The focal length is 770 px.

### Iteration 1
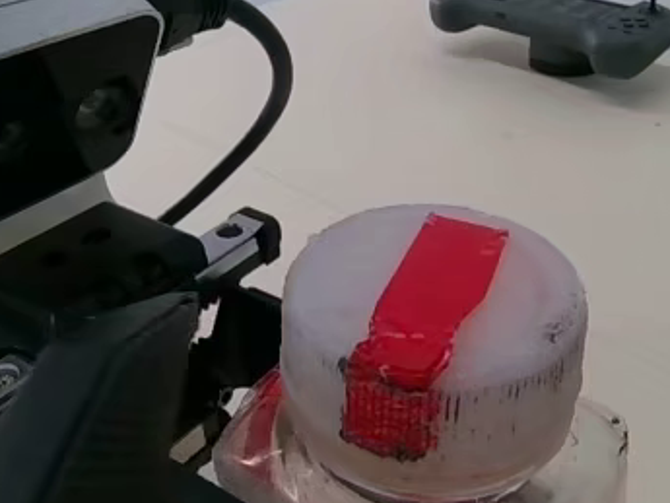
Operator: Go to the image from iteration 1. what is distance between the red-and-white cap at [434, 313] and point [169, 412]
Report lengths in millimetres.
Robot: around 32 mm
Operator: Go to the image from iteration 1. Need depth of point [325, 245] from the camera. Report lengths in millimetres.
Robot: around 107 mm

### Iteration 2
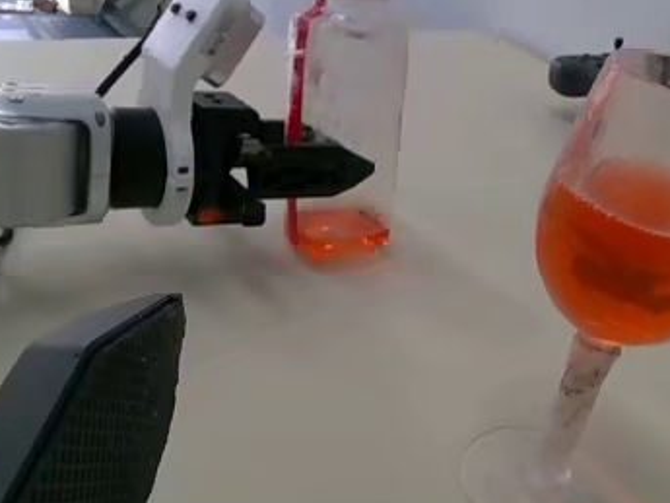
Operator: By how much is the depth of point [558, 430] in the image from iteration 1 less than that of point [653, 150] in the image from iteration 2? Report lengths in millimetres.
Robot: 115 mm
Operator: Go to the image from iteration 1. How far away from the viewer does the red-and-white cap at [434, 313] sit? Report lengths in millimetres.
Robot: around 89 mm
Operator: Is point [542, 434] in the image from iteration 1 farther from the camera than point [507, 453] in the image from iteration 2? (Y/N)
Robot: N
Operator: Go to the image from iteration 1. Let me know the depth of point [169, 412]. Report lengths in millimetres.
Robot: around 87 mm
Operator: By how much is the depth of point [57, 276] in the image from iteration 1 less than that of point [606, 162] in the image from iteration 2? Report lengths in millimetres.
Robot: 66 mm
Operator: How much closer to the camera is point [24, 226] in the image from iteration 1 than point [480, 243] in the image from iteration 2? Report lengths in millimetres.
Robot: 322 mm
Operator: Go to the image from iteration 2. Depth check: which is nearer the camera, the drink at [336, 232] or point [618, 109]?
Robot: point [618, 109]
